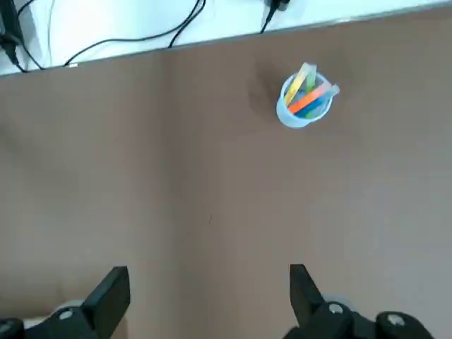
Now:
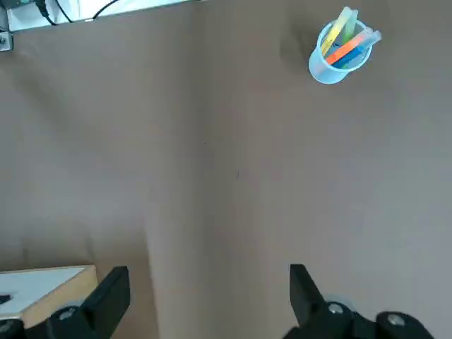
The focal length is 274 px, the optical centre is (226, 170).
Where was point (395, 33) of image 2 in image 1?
[355, 80]
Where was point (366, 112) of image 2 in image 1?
[332, 154]
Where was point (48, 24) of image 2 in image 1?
[17, 71]
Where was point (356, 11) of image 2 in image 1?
[315, 66]
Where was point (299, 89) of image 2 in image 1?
[267, 133]
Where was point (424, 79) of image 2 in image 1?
[385, 122]
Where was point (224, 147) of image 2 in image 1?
[197, 191]
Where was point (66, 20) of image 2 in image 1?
[36, 67]
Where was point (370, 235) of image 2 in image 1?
[342, 274]
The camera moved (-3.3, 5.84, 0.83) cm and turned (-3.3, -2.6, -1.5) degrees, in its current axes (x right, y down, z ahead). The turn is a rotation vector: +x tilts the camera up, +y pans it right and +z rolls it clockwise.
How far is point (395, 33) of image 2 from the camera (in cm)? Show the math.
Same point in image 1: (355, 80)
Lens distortion: small
With the camera's turn undone = (355, 80) rotated by (3.3, 2.6, 1.5) degrees = (376, 64)
Disparity in y = 64 - 33 = 31 px
Pixels from centre = 64 - 170 = -106 px
Depth = (focal length * move down - pixels from centre * move ahead) / disparity = (274 * 5.84 - (-106) * 0.83) / 31 = (1600.16 - (-87.98)) / 31 = 1688.14 / 31 = 54.5 cm
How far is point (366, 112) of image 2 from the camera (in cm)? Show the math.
Same point in image 1: (332, 154)
Lens distortion: small
With the camera's turn undone = (332, 154) rotated by (3.3, 2.6, 1.5) degrees = (348, 141)
Disparity in y = 141 - 112 = 29 px
Pixels from centre = 141 - 170 = -29 px
Depth = (focal length * move down - pixels from centre * move ahead) / disparity = (274 * 5.84 - (-29) * 0.83) / 29 = (1600.16 - (-24.07)) / 29 = 1624.23 / 29 = 56.0 cm
